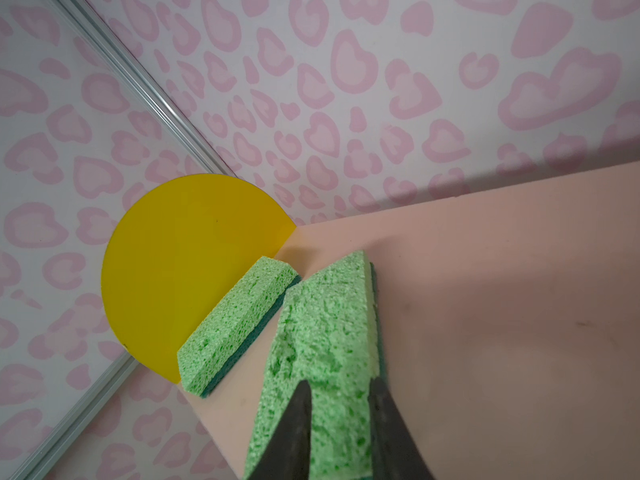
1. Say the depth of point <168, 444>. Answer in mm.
roughly 551 mm
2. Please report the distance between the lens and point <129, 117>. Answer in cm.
roughly 57.0 cm
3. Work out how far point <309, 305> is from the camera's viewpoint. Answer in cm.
roughly 16.7 cm
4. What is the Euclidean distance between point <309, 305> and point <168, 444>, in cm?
roughly 58.8 cm
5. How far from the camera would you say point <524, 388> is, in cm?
roughly 9.2 cm
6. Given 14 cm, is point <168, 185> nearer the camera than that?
no
